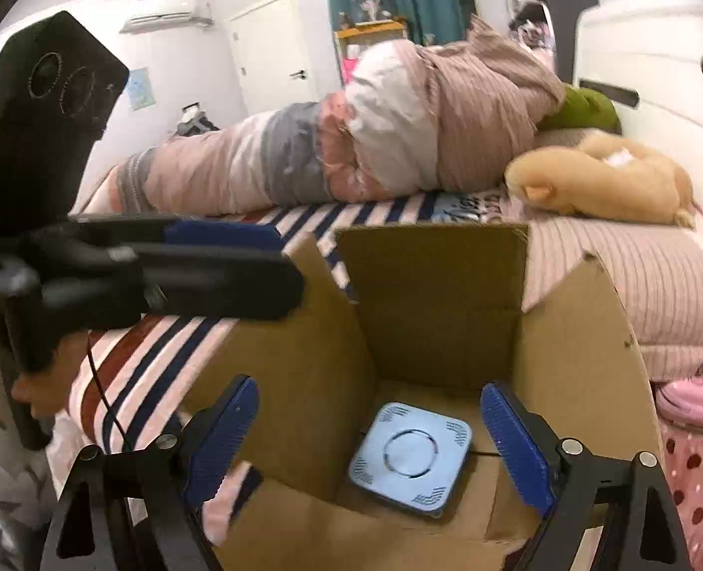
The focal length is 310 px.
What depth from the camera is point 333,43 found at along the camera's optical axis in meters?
2.32

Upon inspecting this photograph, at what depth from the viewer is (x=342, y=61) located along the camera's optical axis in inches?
88.32

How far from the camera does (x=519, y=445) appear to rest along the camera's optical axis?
2.88 inches

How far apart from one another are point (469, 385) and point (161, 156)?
0.93 meters

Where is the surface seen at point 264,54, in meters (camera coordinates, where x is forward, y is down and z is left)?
(2.548, -2.529, 0.987)

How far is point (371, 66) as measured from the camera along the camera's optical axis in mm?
503

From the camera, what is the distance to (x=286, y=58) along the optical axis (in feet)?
8.35

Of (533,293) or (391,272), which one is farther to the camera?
(533,293)

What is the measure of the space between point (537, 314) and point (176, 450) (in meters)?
0.20

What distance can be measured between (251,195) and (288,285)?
696mm

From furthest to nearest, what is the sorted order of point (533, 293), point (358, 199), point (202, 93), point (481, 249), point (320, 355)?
point (202, 93)
point (358, 199)
point (533, 293)
point (320, 355)
point (481, 249)

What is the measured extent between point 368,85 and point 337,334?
1.660 feet

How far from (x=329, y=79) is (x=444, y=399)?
3228 millimetres

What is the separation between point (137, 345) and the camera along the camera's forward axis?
425mm

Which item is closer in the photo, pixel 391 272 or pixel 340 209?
pixel 391 272

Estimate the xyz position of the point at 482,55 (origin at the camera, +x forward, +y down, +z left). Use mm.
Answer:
(464, -490, -266)

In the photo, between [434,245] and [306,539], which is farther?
[434,245]

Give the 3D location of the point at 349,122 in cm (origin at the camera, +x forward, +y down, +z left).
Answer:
(55.3, -32.8, 0.7)

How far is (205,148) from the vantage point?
68.0cm

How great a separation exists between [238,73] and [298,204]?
10.741 feet

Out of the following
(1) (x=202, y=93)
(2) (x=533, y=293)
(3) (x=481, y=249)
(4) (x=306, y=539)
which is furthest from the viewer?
(1) (x=202, y=93)

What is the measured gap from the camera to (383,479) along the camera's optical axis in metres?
0.20

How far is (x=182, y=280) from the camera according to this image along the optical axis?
0.06 m
